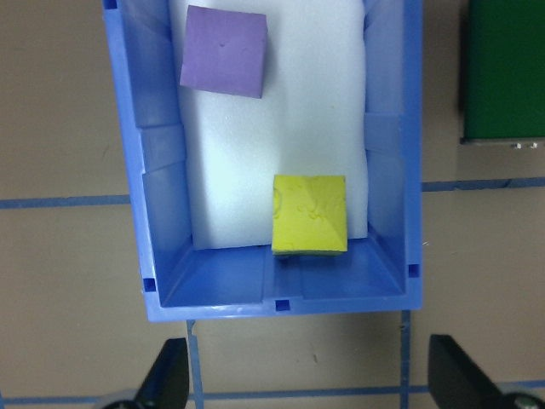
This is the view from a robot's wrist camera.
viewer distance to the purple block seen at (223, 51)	29.7cm.
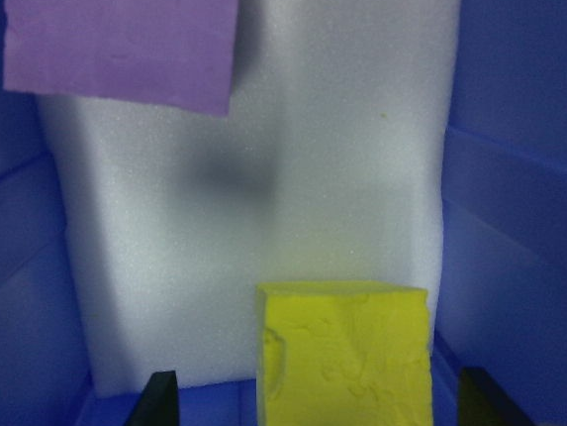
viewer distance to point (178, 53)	12.4cm.
